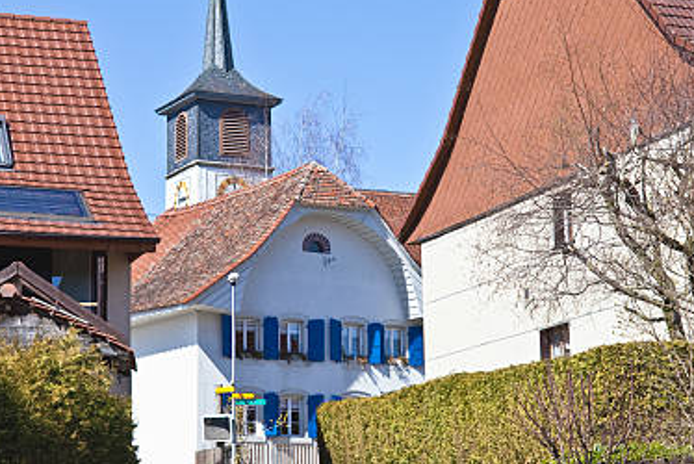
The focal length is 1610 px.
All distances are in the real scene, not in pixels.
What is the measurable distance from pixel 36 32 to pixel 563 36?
387 inches

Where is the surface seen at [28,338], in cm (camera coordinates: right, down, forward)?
(-432, 145, 2201)

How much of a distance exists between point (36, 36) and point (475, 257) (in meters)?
9.76

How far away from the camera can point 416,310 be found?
156ft

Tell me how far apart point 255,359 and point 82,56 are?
15.8 metres

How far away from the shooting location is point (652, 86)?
2307cm

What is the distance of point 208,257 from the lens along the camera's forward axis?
149 feet

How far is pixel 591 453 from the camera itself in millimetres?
15955

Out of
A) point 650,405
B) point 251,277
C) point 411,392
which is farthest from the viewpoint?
point 251,277

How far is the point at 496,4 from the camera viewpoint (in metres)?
34.3

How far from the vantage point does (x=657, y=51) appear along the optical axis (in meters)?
27.0

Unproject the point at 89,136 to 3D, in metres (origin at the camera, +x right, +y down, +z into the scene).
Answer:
(-4.54, -1.69, 28.56)

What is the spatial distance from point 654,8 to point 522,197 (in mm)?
4091

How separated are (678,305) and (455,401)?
3.79 metres

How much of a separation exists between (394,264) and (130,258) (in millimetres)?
20695

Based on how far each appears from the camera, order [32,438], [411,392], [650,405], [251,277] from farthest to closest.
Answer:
[251,277] > [411,392] > [650,405] > [32,438]

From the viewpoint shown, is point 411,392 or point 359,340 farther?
point 359,340

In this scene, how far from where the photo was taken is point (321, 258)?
4630cm

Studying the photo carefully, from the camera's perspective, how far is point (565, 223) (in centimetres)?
2533

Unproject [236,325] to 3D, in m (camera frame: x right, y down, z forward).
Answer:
(-3.01, 2.56, 44.09)

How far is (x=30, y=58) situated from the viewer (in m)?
29.7

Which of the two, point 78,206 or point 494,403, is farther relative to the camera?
point 78,206

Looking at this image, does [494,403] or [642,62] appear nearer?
[494,403]
